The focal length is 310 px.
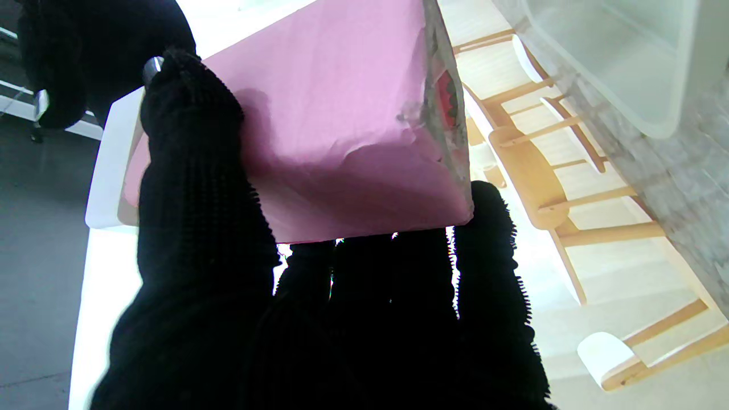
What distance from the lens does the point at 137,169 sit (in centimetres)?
13.3

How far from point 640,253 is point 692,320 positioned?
78mm

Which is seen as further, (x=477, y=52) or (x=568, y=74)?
(x=477, y=52)

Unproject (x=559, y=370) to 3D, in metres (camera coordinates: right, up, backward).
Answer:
(0.213, -0.168, -0.323)

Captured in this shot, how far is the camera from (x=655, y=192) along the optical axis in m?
0.335

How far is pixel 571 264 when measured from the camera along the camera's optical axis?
14.43 inches

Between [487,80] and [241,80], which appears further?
[487,80]

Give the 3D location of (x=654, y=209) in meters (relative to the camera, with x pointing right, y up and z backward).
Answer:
(0.343, -0.001, -0.354)

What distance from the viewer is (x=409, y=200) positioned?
0.279 feet

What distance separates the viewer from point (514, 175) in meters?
0.433

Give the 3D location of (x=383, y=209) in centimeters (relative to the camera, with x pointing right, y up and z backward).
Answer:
(0.8, 0.0, -9.1)

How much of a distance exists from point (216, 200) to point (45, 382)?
8.759 feet

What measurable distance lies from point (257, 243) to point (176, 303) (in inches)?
0.72

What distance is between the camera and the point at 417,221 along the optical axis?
0.303ft

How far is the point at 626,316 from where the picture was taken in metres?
0.330

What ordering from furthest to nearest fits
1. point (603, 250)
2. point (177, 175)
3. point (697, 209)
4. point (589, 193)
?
point (589, 193) → point (603, 250) → point (697, 209) → point (177, 175)

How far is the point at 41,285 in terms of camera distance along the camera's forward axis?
1.937m

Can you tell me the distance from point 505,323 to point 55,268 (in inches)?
111.28

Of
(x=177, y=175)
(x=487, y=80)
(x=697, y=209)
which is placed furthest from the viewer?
(x=487, y=80)

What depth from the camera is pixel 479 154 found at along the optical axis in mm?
469

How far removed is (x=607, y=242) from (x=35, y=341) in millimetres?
2741

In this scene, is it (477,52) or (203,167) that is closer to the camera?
(203,167)

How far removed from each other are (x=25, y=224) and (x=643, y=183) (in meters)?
2.985
